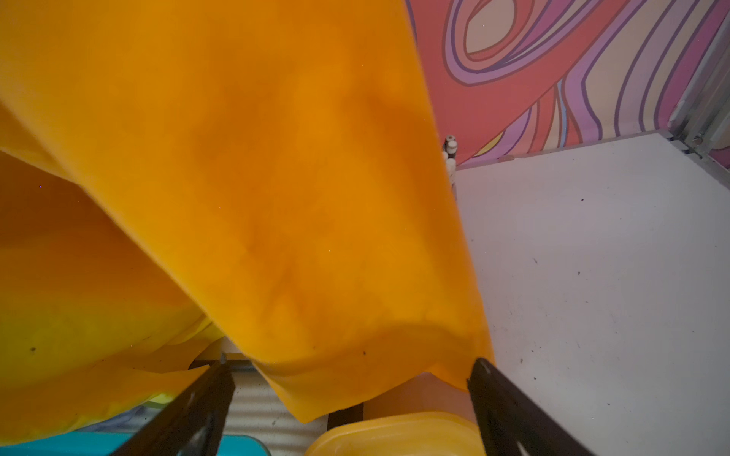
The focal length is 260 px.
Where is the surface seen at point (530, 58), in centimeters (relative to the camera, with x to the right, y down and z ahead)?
(24.3, -21.5, 34.6)

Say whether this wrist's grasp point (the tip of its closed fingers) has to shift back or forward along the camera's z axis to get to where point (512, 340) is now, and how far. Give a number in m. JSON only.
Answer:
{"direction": "forward", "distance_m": 0.163}

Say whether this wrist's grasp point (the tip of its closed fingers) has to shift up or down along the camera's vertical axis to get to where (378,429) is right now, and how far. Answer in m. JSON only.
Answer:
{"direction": "down", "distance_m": 0.097}

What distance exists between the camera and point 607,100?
367 mm

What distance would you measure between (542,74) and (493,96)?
0.063 m

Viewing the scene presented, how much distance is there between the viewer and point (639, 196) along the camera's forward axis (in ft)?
1.028

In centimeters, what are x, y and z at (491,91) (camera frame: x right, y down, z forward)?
(20.7, -18.9, 37.9)

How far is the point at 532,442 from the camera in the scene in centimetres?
6.5

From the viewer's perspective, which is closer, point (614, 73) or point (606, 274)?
point (606, 274)

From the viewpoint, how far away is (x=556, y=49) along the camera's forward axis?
336 millimetres

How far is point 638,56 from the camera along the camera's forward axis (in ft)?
1.083

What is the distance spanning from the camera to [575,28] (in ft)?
1.049

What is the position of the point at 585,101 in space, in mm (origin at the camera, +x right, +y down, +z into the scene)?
(340, -172, 372)

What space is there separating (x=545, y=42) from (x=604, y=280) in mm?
285

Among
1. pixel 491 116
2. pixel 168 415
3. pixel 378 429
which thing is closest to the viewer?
pixel 168 415

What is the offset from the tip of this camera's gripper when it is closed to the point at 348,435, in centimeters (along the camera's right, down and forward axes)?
(-0.4, 10.2, 10.6)

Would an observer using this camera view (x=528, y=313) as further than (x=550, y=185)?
No

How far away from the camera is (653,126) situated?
15.06 inches

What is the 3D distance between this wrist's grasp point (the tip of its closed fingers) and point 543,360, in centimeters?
24.1

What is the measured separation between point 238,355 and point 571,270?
40.7 centimetres

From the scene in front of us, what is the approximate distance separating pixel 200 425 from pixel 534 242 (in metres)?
0.366

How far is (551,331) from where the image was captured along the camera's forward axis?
253mm

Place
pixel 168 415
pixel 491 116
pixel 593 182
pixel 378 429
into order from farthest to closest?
pixel 491 116
pixel 593 182
pixel 378 429
pixel 168 415

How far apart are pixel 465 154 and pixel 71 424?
0.535 meters

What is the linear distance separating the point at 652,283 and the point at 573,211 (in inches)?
4.09

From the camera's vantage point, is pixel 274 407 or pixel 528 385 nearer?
pixel 528 385

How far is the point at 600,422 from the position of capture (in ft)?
0.673
